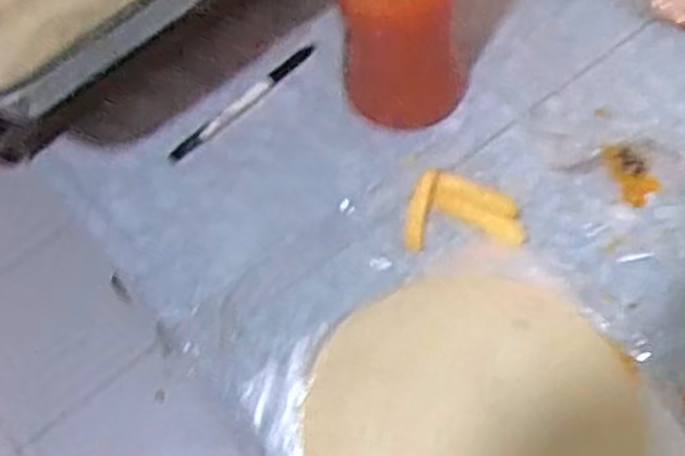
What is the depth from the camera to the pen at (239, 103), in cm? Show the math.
Edges: (170, 160), (316, 46)
Physical size across the view ≈ 13.3 cm
Size in the image = √((316 - 170)² + (160 - 46)²) = 185 px
Focal length ≈ 830 px
Distance = focal length × physical size / size in the image = 830 × 13.3 / 185 = 59.7 cm
